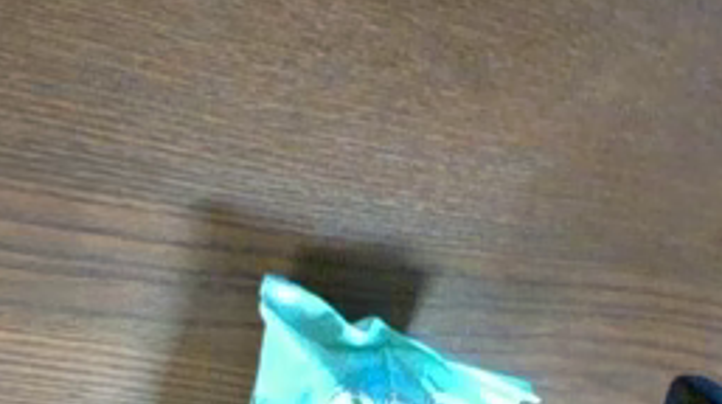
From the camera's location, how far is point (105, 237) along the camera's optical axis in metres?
0.23

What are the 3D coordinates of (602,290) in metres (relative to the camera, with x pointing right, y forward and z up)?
(0.073, 0.302, -0.026)

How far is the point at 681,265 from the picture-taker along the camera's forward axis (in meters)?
0.31

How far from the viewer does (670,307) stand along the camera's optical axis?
316mm

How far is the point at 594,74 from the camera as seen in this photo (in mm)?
282

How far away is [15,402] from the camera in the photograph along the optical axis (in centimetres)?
22.6

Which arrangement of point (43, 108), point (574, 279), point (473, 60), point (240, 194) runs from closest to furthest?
point (43, 108)
point (240, 194)
point (473, 60)
point (574, 279)

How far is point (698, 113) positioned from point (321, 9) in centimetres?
13.3

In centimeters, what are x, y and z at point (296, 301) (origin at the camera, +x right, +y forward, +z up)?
(-1.7, 23.1, -2.4)

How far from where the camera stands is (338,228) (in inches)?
10.08

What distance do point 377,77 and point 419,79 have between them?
1.3 cm

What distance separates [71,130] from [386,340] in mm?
97

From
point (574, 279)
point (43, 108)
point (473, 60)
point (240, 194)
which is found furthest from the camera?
point (574, 279)

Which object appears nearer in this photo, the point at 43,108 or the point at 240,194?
the point at 43,108

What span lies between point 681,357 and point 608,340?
0.103ft

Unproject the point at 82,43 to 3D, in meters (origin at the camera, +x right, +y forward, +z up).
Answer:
(-0.068, 0.213, 0.039)

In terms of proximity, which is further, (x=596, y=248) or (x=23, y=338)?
(x=596, y=248)

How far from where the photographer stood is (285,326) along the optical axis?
0.750ft

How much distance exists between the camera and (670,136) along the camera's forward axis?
0.985 ft

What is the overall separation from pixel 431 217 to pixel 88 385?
10.6 centimetres

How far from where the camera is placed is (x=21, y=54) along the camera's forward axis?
8.15 inches

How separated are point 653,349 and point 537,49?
11.0cm

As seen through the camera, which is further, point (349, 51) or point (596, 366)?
point (596, 366)
